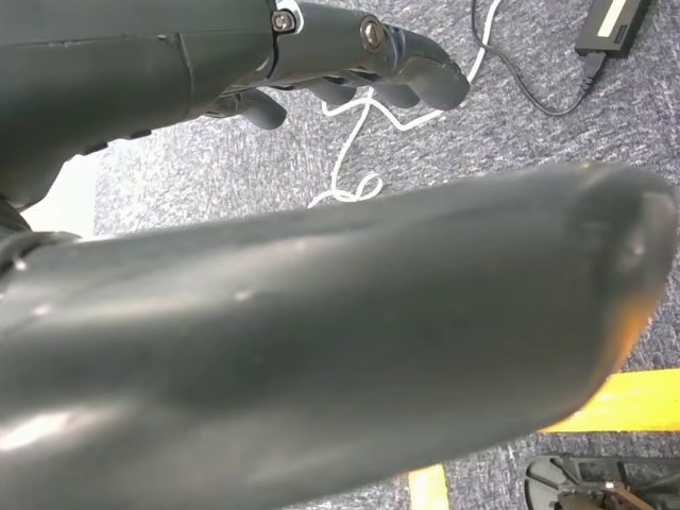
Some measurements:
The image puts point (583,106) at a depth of 54.2 centimetres.
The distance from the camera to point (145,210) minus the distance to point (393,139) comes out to 33.4 centimetres.
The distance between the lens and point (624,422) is 48.3 centimetres.
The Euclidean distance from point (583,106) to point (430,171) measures 19.5 centimetres.
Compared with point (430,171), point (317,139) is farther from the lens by 12.5 centimetres.
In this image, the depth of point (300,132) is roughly 78.7 centimetres.
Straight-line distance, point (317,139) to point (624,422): 56.9 centimetres.
